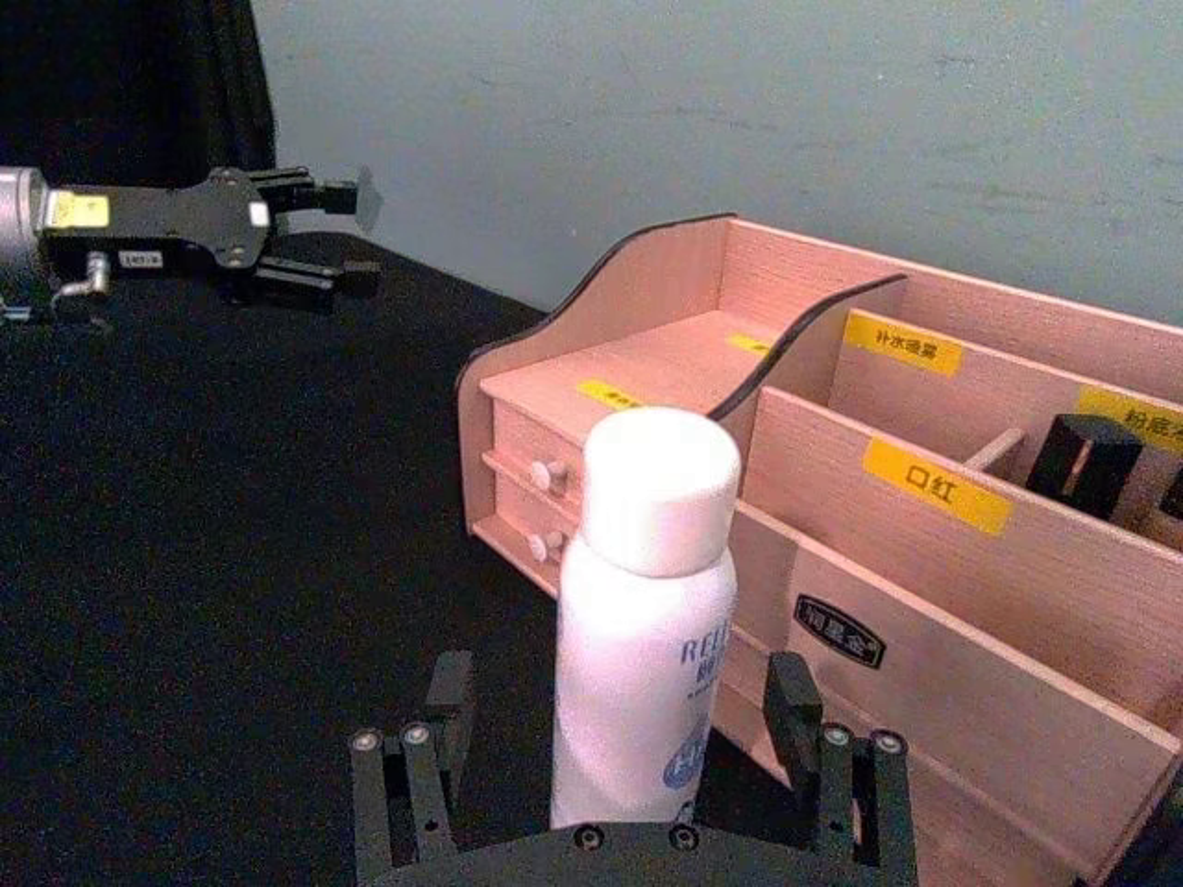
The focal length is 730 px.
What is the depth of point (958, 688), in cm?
19.8
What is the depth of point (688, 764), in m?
0.20
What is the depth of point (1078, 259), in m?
0.36
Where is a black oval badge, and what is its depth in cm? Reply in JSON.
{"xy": [819, 618], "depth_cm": 22.6}
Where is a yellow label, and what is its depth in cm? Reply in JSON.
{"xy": [921, 479], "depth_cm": 24.8}
